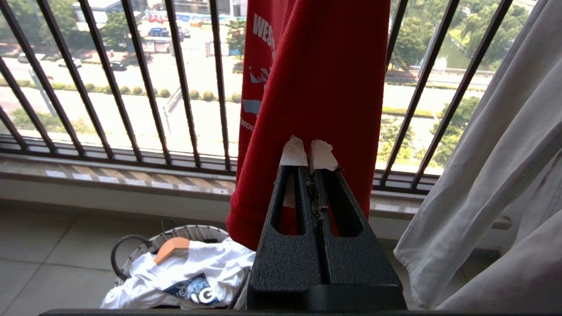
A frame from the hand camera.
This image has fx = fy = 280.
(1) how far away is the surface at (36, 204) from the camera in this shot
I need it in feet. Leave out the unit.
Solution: 4.7
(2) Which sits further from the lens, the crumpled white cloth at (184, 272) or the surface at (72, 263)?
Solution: surface at (72, 263)
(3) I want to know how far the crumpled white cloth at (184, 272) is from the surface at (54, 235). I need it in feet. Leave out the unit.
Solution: 3.2
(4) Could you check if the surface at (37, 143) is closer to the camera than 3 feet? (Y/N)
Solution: N.
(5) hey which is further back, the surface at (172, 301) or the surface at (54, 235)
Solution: surface at (54, 235)
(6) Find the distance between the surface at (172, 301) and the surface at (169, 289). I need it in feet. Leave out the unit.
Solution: 0.1
